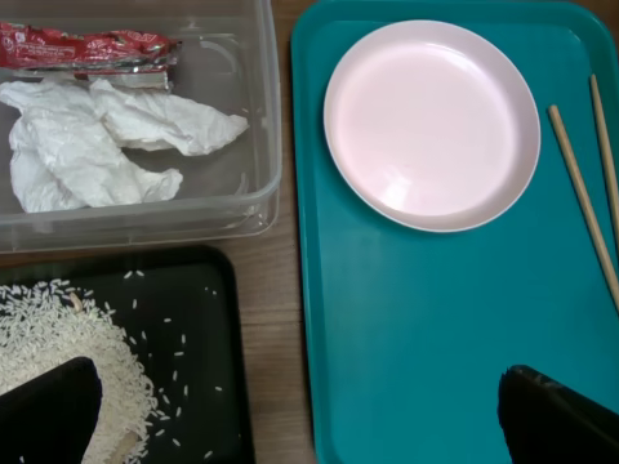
Pushing the white tissue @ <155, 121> from its left side in the image, would it travel toward the middle or the edge of the photo?
A. the edge
B. the middle
B
Which would use up less space in a suitcase: the small plate @ <433, 128> or the white tissue?
A. the small plate
B. the white tissue
B
For a grab at the centre of this view, which way should the robot correct to get the black tray @ <185, 291>, left or right?
A. left
B. right
A
